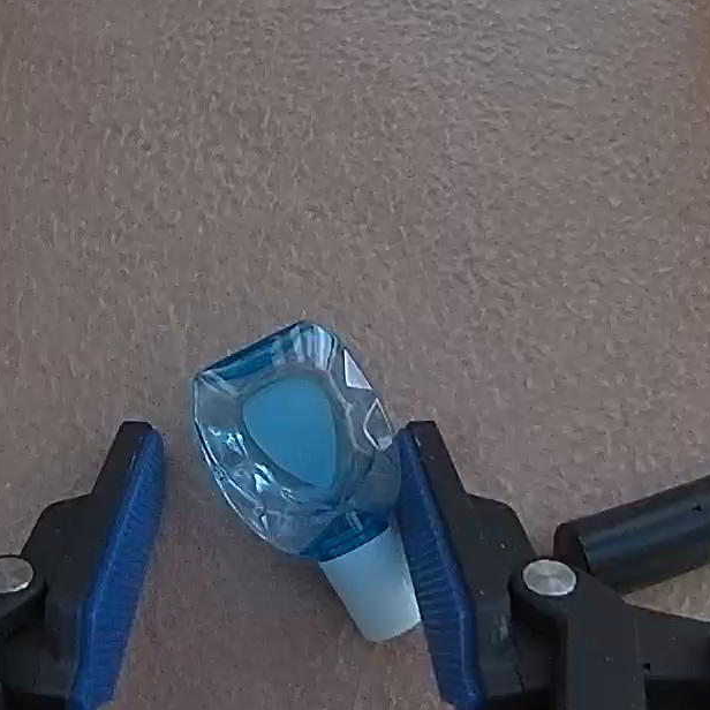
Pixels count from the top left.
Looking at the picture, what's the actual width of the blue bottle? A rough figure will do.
About 1 inch.

